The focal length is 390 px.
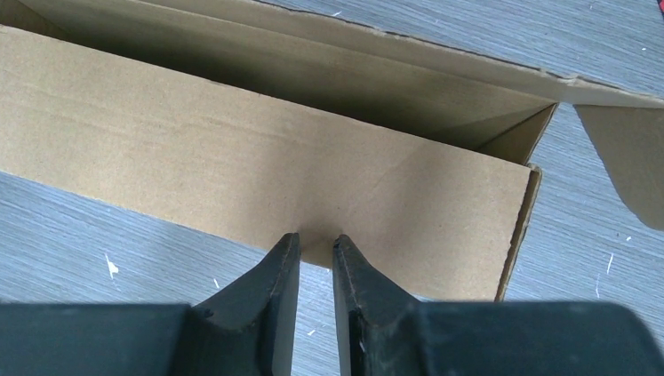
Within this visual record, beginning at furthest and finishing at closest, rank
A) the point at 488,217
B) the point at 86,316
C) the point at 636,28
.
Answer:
the point at 636,28 → the point at 488,217 → the point at 86,316

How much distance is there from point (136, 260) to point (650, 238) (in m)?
0.438

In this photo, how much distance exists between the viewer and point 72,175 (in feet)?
0.504

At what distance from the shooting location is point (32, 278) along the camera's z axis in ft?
1.136

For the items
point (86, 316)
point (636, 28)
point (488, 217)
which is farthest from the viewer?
point (636, 28)

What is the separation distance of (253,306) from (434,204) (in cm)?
9.0

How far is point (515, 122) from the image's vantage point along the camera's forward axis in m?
0.160

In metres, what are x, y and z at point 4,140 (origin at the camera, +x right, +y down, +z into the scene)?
(-0.135, -0.020, 0.154)

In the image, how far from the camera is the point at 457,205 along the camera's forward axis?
0.481 ft

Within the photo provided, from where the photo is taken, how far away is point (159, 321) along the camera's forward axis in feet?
0.107

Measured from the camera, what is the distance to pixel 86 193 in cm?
15.4

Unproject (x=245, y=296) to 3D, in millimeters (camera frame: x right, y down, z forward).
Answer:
(-19, 24, 84)

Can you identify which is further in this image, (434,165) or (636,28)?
(636,28)

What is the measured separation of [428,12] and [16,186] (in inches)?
15.69

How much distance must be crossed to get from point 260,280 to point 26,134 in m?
0.131

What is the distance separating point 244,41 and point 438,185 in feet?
0.324

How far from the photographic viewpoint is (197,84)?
150mm

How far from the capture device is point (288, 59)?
0.165 m

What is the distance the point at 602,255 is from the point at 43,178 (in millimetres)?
384

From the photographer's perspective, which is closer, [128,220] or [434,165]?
[434,165]

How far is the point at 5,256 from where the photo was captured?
1.138ft

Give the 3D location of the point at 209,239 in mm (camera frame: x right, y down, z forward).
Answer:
(-109, 46, 336)
